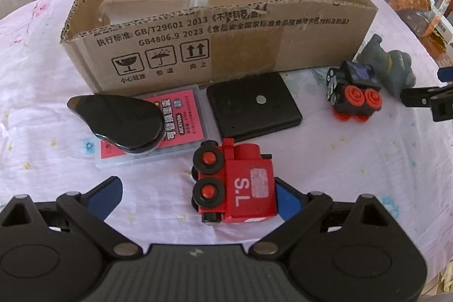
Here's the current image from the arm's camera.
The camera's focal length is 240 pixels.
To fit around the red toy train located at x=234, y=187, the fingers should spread 4.6 cm.
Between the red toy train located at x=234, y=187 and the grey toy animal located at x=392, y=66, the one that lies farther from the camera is the grey toy animal.
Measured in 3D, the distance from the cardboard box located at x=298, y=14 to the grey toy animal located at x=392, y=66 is 11.9 cm.
